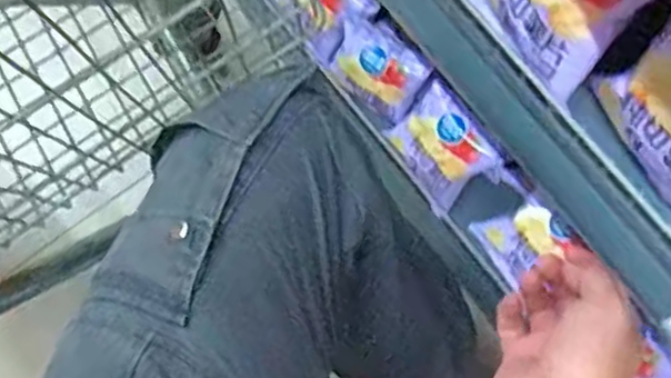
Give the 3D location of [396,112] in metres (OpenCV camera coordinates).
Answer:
(0.070, -0.088, 0.876)

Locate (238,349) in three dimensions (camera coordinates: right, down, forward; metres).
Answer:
(-0.061, 0.100, 0.475)

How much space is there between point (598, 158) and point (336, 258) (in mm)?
206

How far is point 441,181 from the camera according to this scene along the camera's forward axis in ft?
2.774

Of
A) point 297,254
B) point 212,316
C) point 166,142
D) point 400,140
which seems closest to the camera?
point 212,316

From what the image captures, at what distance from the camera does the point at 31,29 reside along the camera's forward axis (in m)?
0.680

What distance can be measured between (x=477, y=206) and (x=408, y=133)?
12.1cm

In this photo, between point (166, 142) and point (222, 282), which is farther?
point (166, 142)

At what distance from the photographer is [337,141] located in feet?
1.879

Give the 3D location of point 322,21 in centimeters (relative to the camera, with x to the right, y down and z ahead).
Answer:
(-1.4, -18.9, 86.3)

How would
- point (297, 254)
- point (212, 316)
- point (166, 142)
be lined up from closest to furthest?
1. point (212, 316)
2. point (297, 254)
3. point (166, 142)

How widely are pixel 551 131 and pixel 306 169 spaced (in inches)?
7.68

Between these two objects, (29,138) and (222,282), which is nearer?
(222,282)

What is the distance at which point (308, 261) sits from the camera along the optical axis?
527 mm

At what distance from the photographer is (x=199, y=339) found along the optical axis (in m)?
0.461

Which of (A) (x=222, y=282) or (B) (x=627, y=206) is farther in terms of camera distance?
(B) (x=627, y=206)

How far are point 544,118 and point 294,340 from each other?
0.842 ft

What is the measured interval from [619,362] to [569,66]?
0.229m

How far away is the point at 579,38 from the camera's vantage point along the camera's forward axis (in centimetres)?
50.4

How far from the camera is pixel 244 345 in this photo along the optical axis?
479 mm

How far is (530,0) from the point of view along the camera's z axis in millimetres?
516

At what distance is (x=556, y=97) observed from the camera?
549 mm

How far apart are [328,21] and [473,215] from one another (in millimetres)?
278
